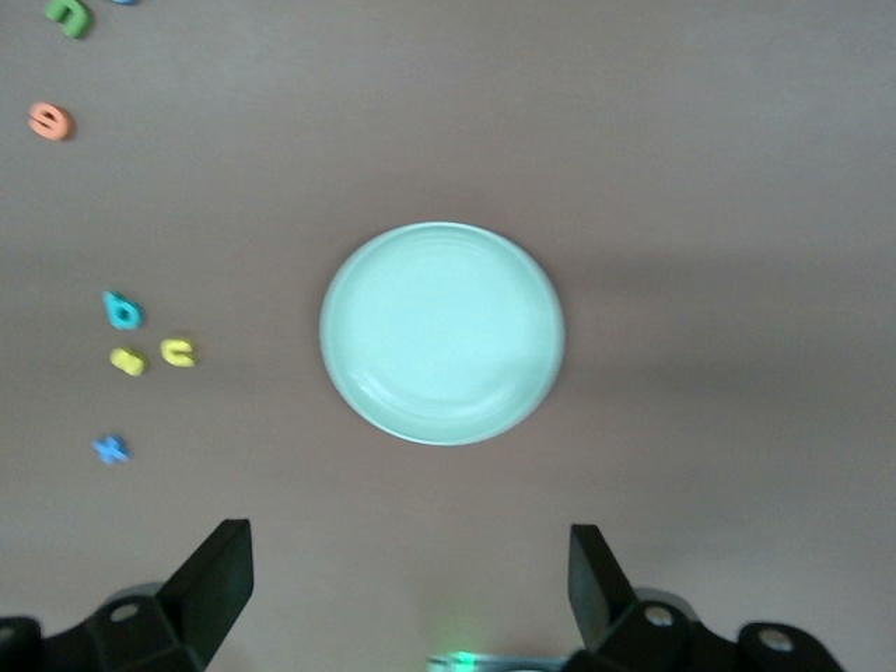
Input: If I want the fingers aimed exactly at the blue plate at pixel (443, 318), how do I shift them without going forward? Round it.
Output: right: 1 cm, up: 4 cm
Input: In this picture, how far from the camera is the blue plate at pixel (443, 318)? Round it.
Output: approx. 47 cm
